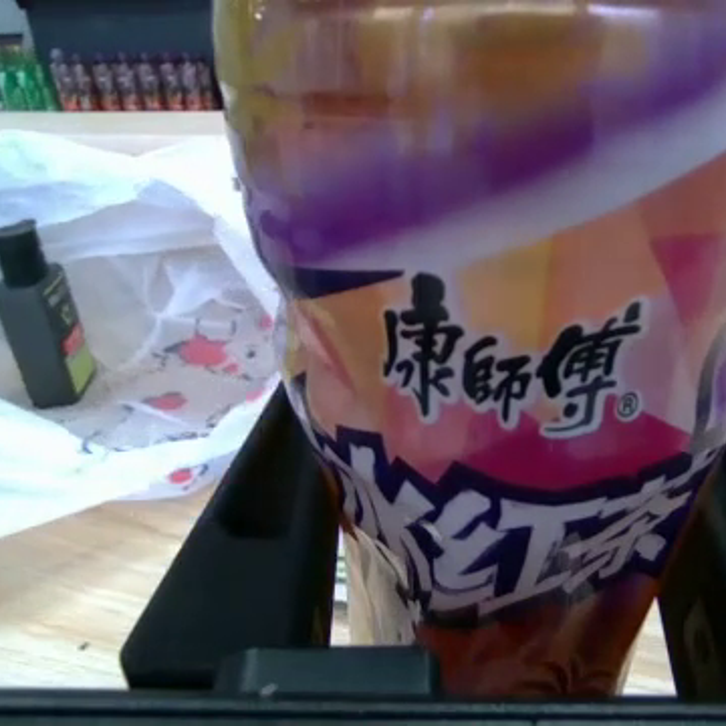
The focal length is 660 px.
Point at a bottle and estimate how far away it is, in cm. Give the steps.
Position in the image: (33, 303)
Edges: (7, 225), (69, 405)
Apparent span = sqrt((69 - 7)^2 + (405 - 225)^2) = 190 px
Physical span ≈ 13.2 cm
Distance = focal length * physical span / apparent span = 660 * 13.2 / 190 = 45.9 cm
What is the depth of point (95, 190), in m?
0.445
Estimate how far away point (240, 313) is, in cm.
55.7
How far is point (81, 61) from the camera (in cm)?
198.6
